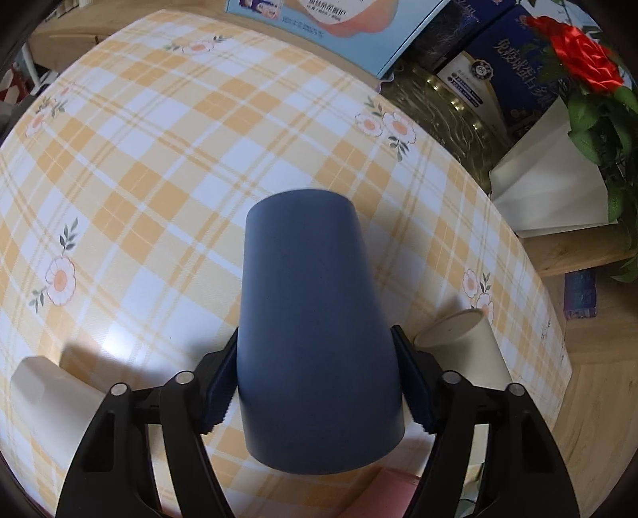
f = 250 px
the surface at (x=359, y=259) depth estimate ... 4 inches.
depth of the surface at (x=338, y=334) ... 3 inches.
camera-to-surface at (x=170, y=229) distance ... 5 inches.
